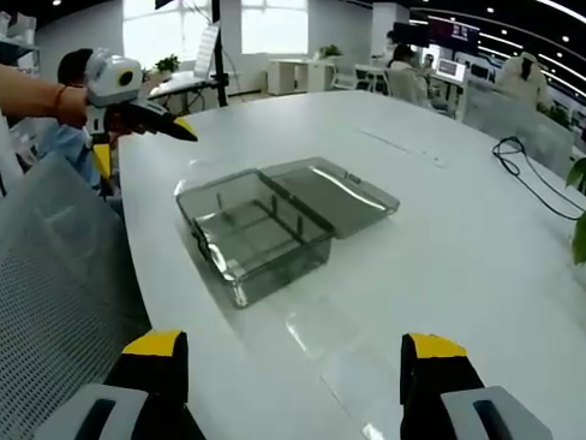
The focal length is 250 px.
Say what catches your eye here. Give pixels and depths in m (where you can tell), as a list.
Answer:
- dividers [324,332]: 0.201 m
- box [252,236]: 0.296 m
- mesh chair [43,291]

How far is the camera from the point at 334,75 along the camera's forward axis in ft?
10.918

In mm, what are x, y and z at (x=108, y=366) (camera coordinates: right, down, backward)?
(-139, 109, -130)

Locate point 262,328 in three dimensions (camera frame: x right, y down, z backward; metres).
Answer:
(-0.027, 0.094, -0.204)

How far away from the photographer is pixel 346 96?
3.359ft

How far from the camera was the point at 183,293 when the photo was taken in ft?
0.750

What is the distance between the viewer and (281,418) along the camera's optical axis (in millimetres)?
141

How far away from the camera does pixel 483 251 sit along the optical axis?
27.0 centimetres

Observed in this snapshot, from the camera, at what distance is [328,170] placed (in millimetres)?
376

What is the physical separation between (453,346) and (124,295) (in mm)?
297

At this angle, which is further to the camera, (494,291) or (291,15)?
(291,15)

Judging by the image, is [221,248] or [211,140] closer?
[221,248]

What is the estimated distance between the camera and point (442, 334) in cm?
18.8

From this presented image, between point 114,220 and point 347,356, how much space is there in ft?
1.150

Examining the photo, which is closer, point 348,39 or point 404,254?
point 404,254

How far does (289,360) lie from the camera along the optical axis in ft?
0.592

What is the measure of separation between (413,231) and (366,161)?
20.7cm

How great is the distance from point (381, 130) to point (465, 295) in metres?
0.531
